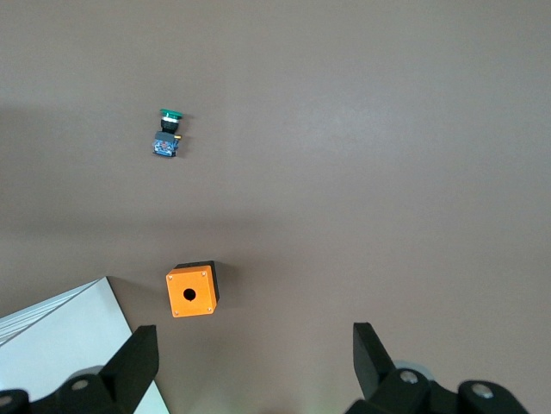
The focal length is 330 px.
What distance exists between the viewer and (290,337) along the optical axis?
648 mm

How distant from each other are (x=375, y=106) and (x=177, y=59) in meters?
0.356

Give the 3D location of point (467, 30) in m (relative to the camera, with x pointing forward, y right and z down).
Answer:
(0.564, 0.324, -0.303)

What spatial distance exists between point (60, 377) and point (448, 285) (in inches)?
25.59

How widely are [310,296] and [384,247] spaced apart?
6.54 inches

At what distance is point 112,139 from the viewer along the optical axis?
1.966 feet

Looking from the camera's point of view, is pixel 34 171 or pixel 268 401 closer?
pixel 34 171

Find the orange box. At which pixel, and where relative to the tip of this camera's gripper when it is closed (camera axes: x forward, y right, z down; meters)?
(191, 291), offset (0.416, -0.139, 0.086)

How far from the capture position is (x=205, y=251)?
0.626 meters

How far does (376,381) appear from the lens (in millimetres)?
116

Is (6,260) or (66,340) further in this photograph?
(6,260)

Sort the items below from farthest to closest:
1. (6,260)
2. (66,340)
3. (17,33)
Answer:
(6,260) → (17,33) → (66,340)

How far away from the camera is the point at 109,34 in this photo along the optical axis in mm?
574

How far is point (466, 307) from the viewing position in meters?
0.633

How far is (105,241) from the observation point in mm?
625

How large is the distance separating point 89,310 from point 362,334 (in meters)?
0.551

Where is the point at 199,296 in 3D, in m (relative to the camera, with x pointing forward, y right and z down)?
(0.572, -0.135, 0.151)

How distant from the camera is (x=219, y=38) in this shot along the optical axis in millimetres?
572
